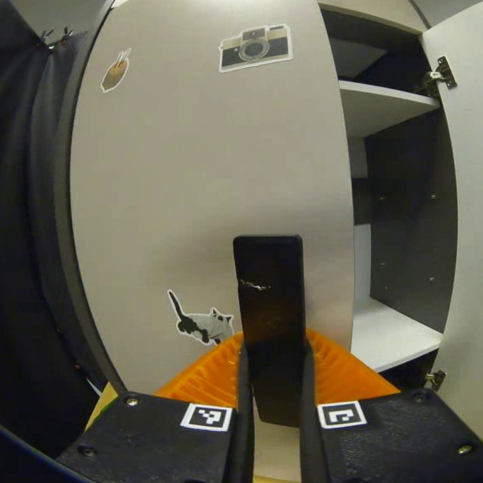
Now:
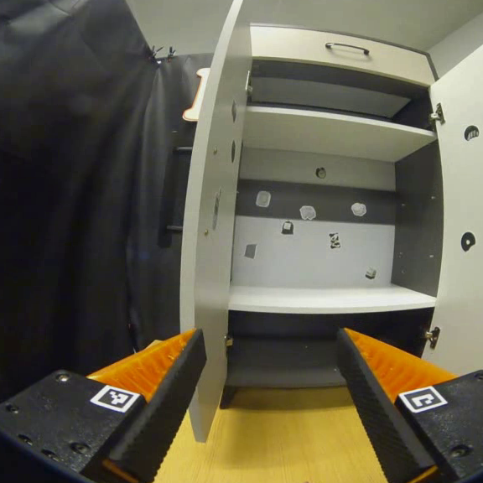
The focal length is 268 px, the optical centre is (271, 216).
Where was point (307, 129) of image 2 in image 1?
hidden
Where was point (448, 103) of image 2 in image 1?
[458, 59]
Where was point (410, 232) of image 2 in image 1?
[393, 235]
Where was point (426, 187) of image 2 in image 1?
[421, 178]
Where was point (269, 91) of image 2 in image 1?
hidden
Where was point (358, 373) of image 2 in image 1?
on the gripper
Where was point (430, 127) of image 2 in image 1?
[426, 90]
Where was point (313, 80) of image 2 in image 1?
hidden
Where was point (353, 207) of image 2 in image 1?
hidden
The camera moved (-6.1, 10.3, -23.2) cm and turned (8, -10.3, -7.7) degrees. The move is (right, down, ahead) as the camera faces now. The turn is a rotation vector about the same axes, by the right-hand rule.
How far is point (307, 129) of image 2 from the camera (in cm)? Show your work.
Match in image 1: hidden, so can't triangulate
Depth: about 57.7 cm
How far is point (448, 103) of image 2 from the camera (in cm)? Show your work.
Match in image 1: (458, 59)
Lens distortion: too large to triangulate
Depth: about 43.8 cm
